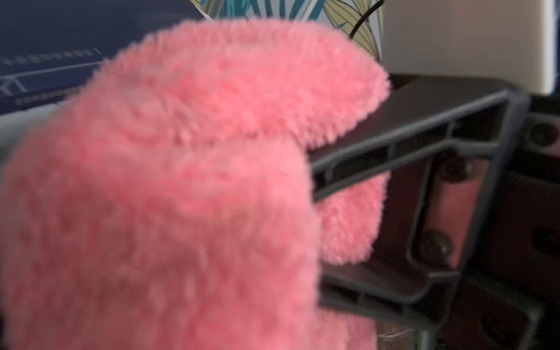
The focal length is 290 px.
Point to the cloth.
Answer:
(170, 197)

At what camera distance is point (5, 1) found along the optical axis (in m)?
0.127

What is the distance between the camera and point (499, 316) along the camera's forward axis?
3.26 inches

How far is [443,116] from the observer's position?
2.60 inches

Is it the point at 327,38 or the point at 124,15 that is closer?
the point at 327,38

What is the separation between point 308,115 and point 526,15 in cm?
6.2

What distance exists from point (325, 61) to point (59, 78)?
127mm

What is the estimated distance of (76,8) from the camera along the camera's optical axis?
154 millimetres

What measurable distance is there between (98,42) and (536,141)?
189mm

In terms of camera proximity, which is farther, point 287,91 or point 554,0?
point 554,0

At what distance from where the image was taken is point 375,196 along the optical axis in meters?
0.077

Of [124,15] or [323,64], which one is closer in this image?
[323,64]

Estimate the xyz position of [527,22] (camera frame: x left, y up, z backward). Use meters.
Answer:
(-0.058, 0.034, -0.075)

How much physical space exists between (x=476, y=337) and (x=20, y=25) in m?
0.213

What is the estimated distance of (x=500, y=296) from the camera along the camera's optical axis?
82 millimetres

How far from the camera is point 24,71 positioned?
11.0cm

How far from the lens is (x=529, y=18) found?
2.92 inches

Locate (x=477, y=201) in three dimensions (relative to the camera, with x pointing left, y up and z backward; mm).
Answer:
(-48, -6, -78)
